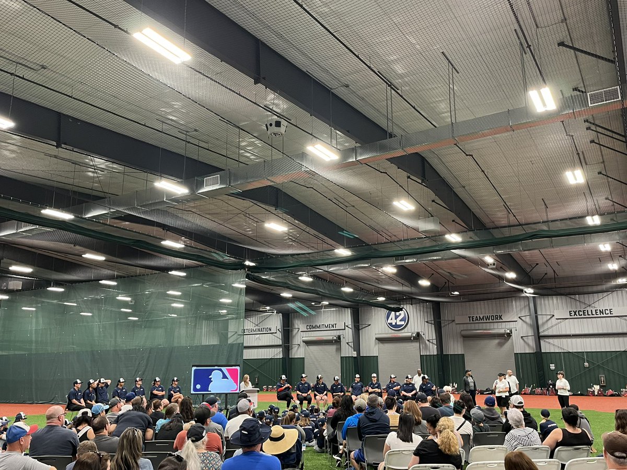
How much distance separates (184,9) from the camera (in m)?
7.22

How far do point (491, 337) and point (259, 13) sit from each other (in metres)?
25.5

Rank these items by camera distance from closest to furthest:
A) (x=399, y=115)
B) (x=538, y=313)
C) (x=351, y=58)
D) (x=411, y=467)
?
(x=411, y=467) < (x=351, y=58) < (x=399, y=115) < (x=538, y=313)

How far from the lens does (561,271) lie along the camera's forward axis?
2466cm

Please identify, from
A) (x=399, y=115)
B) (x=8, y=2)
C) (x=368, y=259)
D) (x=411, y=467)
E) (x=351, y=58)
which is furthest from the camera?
(x=368, y=259)

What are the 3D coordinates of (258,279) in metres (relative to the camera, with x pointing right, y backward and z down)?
(-2.03, -17.89, 1.64)

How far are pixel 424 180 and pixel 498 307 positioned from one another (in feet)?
59.7

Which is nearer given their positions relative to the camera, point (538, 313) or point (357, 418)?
point (357, 418)

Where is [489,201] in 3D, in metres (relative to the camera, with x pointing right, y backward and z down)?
(5.76, -15.91, -1.10)

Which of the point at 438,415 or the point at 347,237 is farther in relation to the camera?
the point at 347,237

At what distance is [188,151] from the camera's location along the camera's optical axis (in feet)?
41.6

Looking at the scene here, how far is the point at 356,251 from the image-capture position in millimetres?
18562

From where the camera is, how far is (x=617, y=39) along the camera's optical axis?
7.57 meters

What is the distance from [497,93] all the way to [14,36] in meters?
9.04

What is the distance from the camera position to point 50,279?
845 inches

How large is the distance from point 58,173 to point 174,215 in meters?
3.53

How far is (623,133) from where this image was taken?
36.7ft

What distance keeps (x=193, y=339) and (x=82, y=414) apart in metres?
11.2

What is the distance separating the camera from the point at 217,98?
10188 millimetres

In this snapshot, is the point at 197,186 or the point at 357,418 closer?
the point at 357,418

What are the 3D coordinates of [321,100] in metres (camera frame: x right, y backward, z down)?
(0.15, -9.88, -2.74)

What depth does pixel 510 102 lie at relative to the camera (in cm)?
1044

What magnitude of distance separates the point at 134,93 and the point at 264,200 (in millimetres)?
5221
